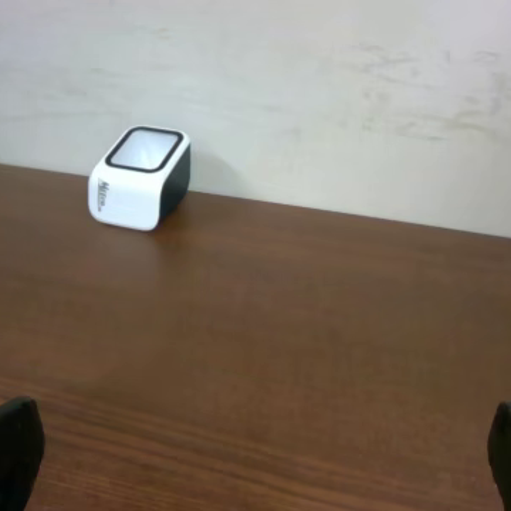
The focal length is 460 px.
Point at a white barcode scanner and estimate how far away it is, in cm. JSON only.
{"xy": [141, 175], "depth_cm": 51.8}
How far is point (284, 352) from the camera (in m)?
0.376
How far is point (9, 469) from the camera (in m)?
0.084
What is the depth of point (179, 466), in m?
0.278
